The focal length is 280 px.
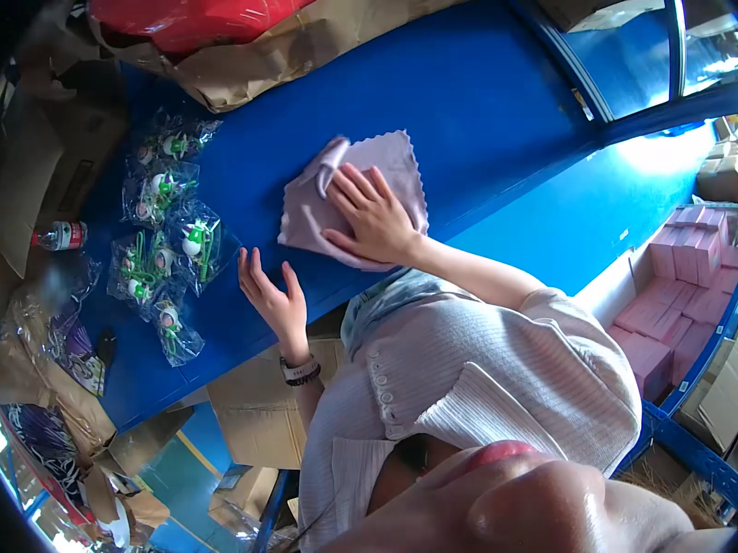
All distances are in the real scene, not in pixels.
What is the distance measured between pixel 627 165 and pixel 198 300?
273.8 centimetres

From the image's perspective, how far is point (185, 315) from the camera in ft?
1.36

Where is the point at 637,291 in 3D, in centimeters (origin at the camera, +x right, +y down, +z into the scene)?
(209.9, 12.6, 146.4)

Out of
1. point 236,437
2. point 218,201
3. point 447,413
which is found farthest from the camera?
point 236,437

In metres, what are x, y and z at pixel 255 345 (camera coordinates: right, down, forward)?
(-0.182, 0.109, 0.418)

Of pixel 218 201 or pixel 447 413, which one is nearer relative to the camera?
pixel 447 413

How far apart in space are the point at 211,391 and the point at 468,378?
2.845ft

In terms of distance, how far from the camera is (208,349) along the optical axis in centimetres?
42.4

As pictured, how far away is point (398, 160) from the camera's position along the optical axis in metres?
0.37

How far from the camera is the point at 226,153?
15.60 inches

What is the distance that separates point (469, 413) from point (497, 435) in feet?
0.09

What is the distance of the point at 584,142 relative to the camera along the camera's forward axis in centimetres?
35.7

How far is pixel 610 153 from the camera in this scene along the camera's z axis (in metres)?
1.45

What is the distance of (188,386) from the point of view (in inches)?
17.55

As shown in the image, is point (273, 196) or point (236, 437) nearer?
point (273, 196)

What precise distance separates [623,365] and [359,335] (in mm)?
394

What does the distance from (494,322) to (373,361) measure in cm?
12.2

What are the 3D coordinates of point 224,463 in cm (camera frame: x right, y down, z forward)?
(-113.6, 143.0, 162.1)

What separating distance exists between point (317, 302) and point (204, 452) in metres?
2.06

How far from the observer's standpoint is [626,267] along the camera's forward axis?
1.44 metres

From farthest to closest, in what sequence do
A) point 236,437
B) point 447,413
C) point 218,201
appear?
point 236,437, point 218,201, point 447,413

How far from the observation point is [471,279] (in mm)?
337
